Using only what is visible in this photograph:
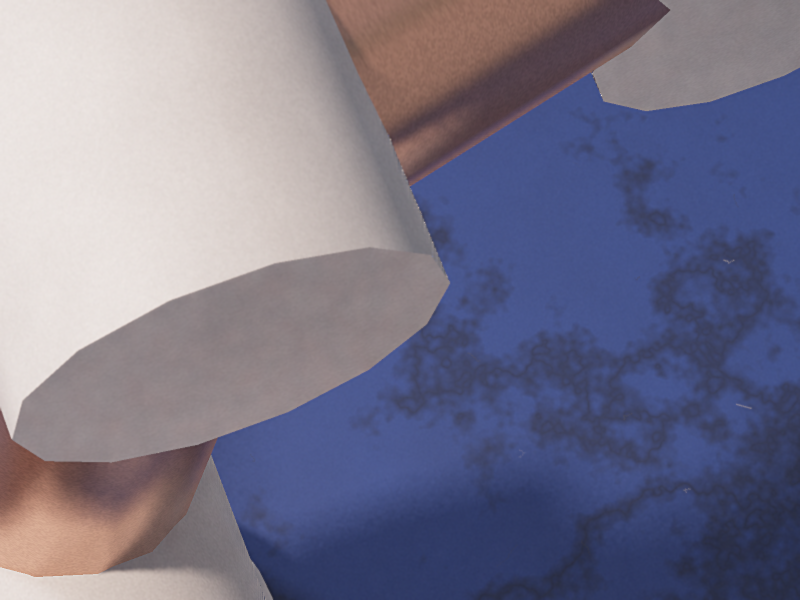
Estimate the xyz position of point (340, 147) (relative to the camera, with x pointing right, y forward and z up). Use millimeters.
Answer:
(-9, 419, 23)

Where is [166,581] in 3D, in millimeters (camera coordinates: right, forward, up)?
(-47, 562, -57)

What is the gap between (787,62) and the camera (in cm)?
55.0

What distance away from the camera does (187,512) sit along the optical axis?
575 mm

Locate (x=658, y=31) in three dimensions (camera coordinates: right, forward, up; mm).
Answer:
(47, 510, 49)

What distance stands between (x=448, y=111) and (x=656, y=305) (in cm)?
36.0

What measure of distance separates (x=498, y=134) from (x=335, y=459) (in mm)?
112

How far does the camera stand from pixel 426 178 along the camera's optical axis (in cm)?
82.3

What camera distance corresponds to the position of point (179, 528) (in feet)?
1.870

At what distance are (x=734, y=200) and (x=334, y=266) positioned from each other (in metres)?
0.424

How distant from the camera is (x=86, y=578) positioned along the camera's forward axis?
558 millimetres

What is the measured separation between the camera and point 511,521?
78.7cm

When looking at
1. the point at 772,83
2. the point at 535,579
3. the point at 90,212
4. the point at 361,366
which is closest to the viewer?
the point at 90,212

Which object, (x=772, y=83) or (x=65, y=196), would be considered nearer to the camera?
(x=65, y=196)

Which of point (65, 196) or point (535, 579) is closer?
point (65, 196)

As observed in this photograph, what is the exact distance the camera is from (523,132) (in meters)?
0.829

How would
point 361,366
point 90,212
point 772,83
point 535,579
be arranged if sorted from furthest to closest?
point 772,83 → point 535,579 → point 361,366 → point 90,212

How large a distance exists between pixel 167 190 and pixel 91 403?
41 mm

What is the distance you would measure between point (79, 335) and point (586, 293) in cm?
41.9

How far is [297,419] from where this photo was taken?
0.796 m

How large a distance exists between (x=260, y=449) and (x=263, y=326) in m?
0.370

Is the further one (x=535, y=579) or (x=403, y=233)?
(x=535, y=579)

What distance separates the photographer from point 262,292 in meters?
0.412
